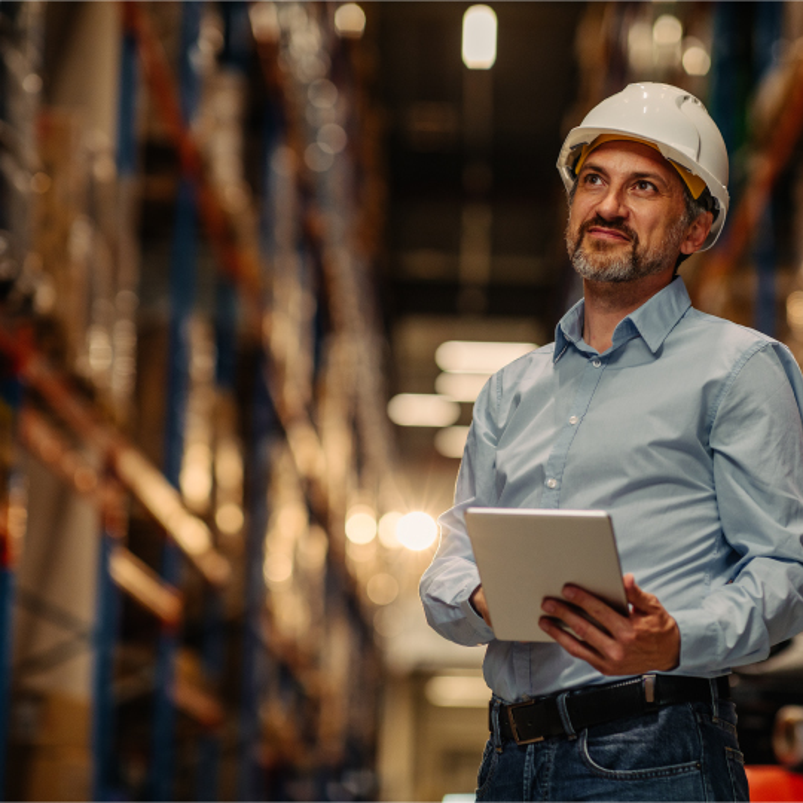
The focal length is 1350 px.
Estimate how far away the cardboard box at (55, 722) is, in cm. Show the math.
Edge pixels: (10, 719), (91, 719)
Real span: about 34.4 cm
Span in pixels = 91 - 10 = 81 px
Distance = focal length * real span / span in pixels = 1350 * 34.4 / 81 = 573.3 cm
